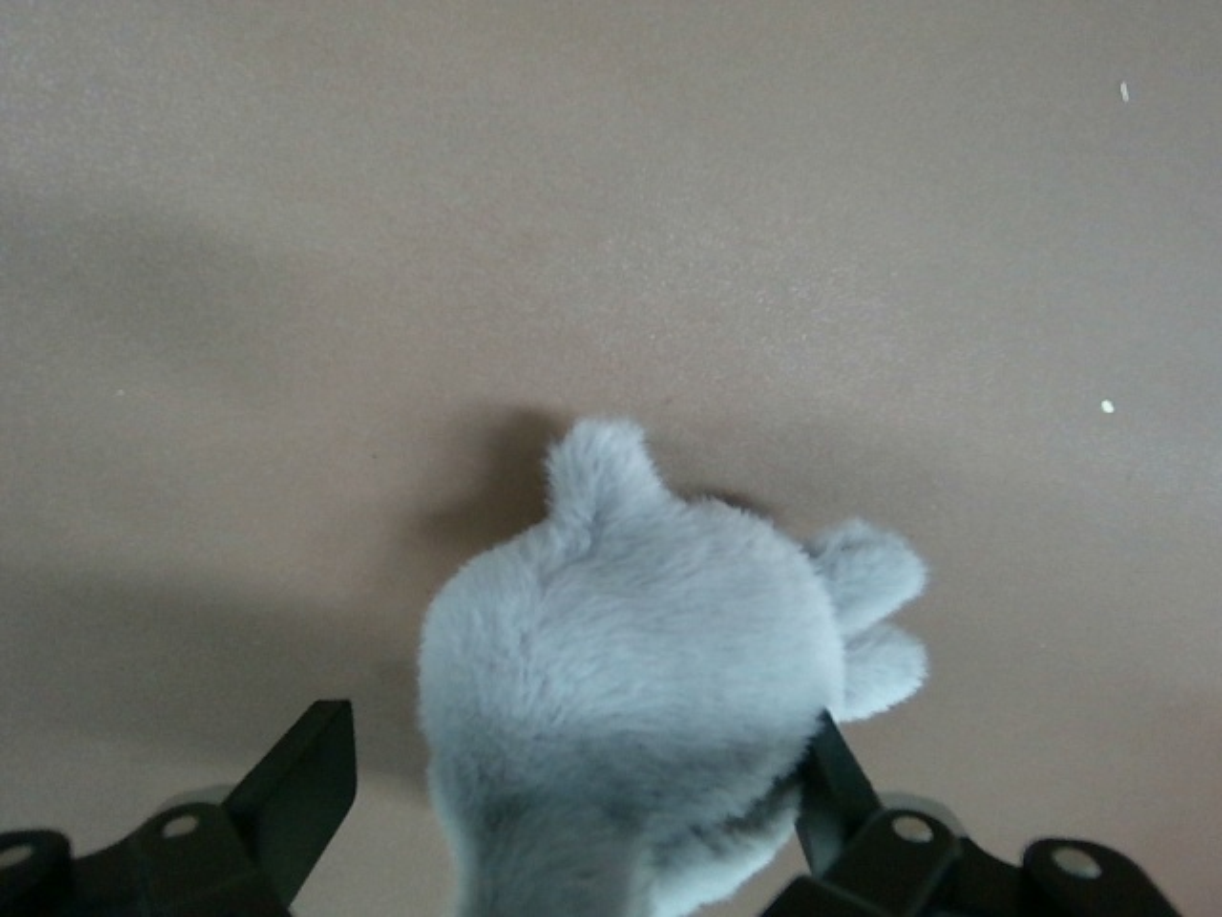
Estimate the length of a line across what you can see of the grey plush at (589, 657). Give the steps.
True size ≈ 7.4 cm
Opposite edges: (468, 563), (795, 817)
Size in pixels = √((795 − 468)² + (817 − 563)²) = 414 px
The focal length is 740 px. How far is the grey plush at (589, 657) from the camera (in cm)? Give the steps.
Distance = focal length × true size / size in pixels = 740 × 7.4 / 414 = 13.2 cm
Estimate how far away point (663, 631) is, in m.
0.125
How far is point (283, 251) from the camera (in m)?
0.145
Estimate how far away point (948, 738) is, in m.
0.222
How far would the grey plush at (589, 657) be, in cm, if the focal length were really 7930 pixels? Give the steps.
Distance = focal length × true size / size in pixels = 7930 × 7.4 / 414 = 141.7 cm
